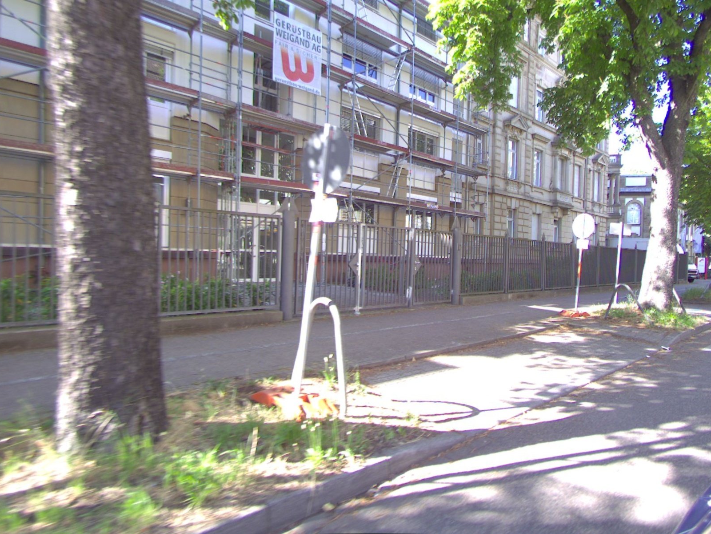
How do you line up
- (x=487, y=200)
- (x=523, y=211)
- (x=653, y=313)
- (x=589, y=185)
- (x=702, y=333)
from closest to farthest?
1. (x=702, y=333)
2. (x=653, y=313)
3. (x=487, y=200)
4. (x=523, y=211)
5. (x=589, y=185)

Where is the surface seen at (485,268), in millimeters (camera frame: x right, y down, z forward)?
(3933, 51, 13130)

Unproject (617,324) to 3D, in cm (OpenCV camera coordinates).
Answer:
(578, 122, 950)

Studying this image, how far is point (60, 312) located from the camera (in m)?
8.29

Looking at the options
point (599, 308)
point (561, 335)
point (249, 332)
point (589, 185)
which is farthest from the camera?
point (589, 185)

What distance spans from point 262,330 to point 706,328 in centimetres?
1021

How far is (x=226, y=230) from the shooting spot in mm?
13434

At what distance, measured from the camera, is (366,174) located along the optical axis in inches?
700

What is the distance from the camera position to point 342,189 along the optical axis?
50.7 ft

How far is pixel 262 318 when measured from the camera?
814cm

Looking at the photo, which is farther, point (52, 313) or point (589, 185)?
point (589, 185)

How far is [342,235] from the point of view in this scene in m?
15.5

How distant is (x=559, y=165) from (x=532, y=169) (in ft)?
11.0

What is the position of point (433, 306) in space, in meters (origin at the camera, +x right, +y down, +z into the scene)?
(2.04, 0.98, 11.36)

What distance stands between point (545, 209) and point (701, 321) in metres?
18.5

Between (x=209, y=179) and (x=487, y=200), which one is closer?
(x=209, y=179)

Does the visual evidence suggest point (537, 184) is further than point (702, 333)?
Yes

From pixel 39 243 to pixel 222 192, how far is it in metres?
5.25

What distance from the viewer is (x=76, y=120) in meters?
2.72

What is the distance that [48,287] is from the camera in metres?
9.98

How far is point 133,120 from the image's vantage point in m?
2.86

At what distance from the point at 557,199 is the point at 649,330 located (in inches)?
815

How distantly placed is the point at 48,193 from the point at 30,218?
2.28 feet
